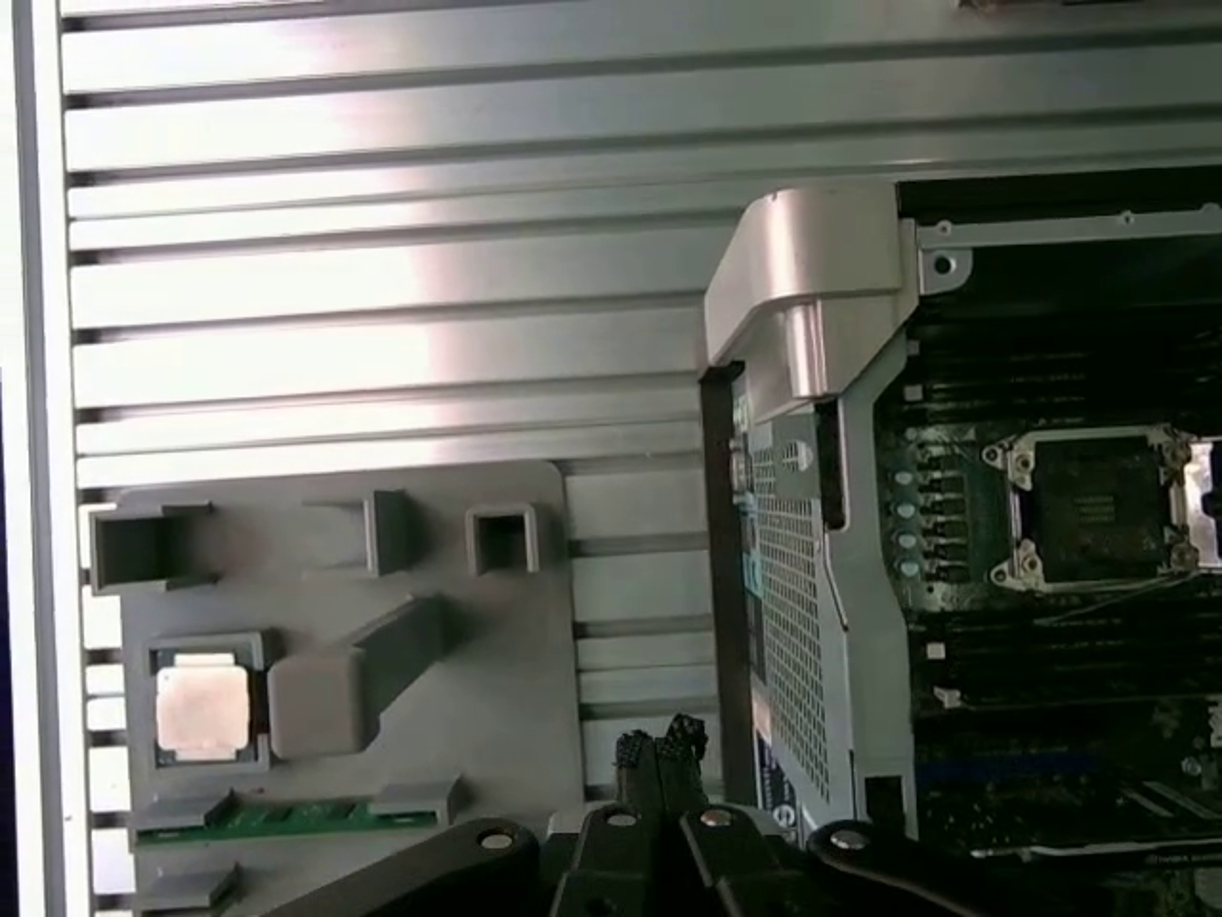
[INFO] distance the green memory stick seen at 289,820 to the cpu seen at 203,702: 7 centimeters
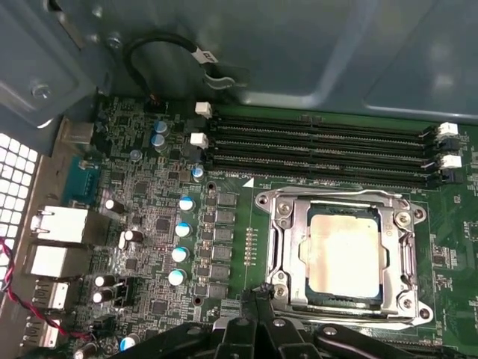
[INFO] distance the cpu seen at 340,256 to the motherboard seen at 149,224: 11 centimeters
